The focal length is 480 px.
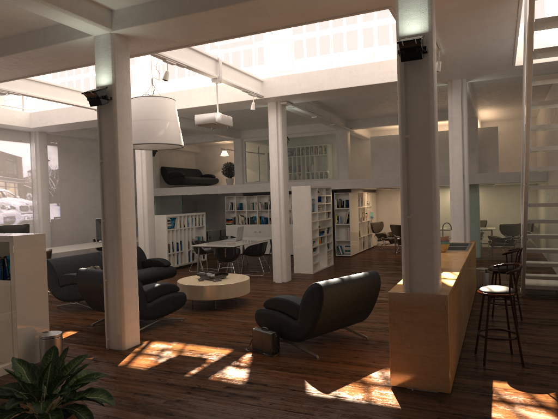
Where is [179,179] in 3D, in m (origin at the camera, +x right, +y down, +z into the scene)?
(-4.81, -1.43, 23.23)

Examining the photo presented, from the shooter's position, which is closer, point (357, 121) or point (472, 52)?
point (472, 52)

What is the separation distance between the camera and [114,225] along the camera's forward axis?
7.63 metres

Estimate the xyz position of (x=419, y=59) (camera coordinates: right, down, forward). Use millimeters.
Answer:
(1581, -1692, 5446)

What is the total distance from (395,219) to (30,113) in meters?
15.5

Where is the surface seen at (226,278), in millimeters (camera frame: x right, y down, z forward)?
(-1174, 1556, 10905)

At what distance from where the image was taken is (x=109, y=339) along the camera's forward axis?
775 cm

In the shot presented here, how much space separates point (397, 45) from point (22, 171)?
1545 centimetres

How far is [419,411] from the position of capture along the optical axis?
205 inches

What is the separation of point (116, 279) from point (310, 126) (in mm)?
13428

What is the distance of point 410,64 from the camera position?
223 inches

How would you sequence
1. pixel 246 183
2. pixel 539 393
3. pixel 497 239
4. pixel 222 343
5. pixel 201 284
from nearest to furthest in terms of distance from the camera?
pixel 539 393
pixel 222 343
pixel 201 284
pixel 497 239
pixel 246 183

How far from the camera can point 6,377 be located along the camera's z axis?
6.62m

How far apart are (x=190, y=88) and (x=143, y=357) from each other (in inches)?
338

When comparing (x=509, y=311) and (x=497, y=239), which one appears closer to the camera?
(x=509, y=311)

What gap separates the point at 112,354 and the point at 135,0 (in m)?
5.37

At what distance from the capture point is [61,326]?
931 centimetres

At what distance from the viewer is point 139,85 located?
15759 mm

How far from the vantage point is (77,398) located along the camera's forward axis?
4606 millimetres

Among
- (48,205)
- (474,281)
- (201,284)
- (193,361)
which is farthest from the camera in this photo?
(48,205)

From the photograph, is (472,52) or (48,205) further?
(48,205)

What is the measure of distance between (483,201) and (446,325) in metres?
12.3

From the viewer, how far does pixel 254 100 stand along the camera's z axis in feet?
42.8
